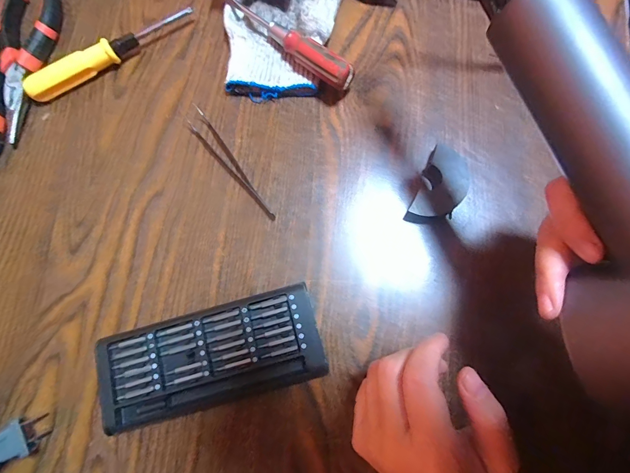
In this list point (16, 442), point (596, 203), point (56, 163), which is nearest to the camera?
point (596, 203)

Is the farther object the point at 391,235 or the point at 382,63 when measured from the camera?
the point at 382,63

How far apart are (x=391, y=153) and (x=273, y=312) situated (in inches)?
6.35

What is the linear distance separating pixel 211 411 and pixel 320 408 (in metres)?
0.079

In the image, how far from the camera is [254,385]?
0.233 meters

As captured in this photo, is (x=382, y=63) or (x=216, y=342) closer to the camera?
(x=216, y=342)

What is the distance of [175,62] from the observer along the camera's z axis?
30.2cm

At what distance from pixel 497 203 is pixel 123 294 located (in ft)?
0.989

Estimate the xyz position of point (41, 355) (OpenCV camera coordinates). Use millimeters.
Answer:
(-204, 89, 247)

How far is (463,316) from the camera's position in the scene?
252mm

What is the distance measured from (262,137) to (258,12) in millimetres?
117

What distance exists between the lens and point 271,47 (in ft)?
0.948

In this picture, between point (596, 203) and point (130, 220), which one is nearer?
point (596, 203)

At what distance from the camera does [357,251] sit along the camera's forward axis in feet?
0.854

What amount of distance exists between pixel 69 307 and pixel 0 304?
0.054 meters

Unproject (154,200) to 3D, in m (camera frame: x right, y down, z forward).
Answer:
(-0.132, -0.030, 0.273)

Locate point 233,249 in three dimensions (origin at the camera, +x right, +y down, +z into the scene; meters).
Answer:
(-0.064, 0.010, 0.263)

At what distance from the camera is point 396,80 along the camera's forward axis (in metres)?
0.290

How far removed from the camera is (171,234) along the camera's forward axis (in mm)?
267

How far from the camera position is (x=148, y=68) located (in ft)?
0.984

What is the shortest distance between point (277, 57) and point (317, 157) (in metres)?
0.096

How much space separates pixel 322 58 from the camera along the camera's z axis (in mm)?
261

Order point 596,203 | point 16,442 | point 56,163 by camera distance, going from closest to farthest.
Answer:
point 596,203 < point 16,442 < point 56,163
